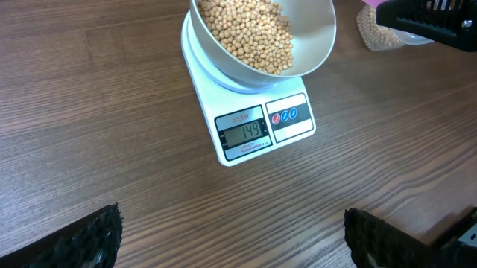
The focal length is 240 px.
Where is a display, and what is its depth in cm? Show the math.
Pixel: (246, 132)
Opposite edges: (225, 139), (259, 127)
Span in the image = √((259 - 225)² + (139 - 127)²) = 36 px
Actual span ≈ 4.7 cm
Depth = focal length × actual span / span in the image = 240 × 4.7 / 36 = 31.3 cm
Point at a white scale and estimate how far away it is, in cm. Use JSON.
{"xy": [261, 121], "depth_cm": 31.1}
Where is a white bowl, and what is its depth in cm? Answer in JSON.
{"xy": [310, 13], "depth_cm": 29.9}
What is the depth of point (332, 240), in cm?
34.1
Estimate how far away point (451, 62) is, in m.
0.528
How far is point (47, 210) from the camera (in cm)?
23.3
